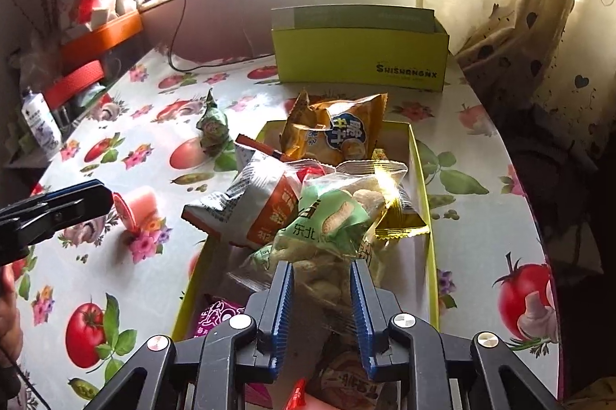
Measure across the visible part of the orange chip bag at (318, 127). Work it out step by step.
Physical size ≈ 8.5 cm
Endpoints: (285, 126), (379, 130)
Apparent size = sqrt((379 - 285)^2 + (130 - 126)^2) = 94 px
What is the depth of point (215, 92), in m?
0.45
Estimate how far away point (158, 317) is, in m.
0.18
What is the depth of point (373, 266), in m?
0.18
